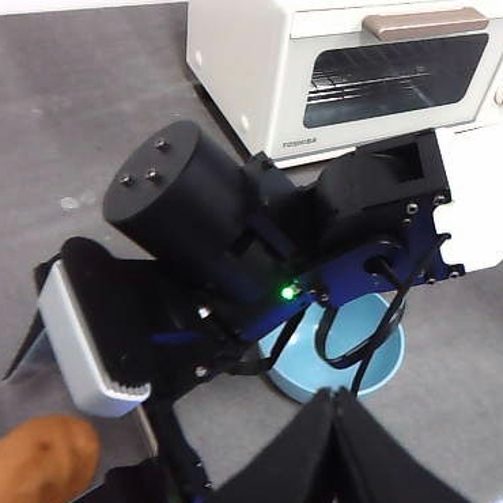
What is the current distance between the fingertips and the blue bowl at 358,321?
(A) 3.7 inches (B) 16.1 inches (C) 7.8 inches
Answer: (B)
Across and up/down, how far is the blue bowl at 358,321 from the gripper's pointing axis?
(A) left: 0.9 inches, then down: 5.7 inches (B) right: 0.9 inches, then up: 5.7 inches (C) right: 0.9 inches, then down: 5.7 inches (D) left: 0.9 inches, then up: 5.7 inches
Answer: (C)
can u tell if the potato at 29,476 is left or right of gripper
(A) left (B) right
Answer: (A)
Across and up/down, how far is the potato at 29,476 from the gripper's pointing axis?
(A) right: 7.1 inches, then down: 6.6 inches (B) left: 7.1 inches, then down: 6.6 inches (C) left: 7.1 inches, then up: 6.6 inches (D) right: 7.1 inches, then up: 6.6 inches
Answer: (B)
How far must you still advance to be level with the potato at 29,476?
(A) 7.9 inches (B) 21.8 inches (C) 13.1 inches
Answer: (A)
